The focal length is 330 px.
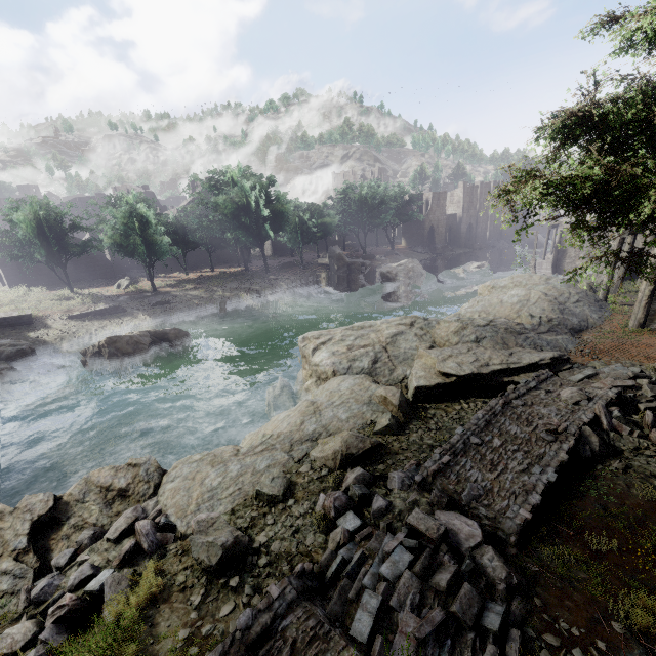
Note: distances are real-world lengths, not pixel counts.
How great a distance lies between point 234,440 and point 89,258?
37780mm

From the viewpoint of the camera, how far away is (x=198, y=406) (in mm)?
15906

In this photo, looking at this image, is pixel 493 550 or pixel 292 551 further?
pixel 292 551

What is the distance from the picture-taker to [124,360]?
19031 mm

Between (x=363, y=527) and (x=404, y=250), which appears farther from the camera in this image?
(x=404, y=250)

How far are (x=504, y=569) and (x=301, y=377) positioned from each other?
468 inches

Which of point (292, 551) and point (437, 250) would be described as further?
point (437, 250)

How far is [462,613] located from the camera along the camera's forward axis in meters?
4.29

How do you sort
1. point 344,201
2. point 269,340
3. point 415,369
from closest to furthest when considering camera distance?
point 415,369 < point 269,340 < point 344,201

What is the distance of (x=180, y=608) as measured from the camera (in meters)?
5.31

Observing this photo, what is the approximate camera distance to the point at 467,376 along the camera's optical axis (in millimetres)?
11008

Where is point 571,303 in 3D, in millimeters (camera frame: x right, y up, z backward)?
(14160, 1401, -19078)

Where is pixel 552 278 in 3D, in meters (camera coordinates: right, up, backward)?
(15.28, 3.38, -22.28)

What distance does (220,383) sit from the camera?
60.3 ft

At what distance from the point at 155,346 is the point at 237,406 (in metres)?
8.34

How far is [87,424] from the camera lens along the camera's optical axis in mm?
14719

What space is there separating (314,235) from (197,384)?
31.5 metres

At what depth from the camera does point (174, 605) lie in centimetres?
539

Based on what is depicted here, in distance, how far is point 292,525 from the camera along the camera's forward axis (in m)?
6.51

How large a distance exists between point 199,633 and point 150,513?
401cm

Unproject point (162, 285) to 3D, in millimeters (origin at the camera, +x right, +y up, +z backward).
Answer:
(-17617, 4527, -34906)

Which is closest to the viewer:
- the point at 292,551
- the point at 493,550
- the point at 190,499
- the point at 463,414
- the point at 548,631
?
the point at 548,631

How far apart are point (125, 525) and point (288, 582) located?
4671 mm
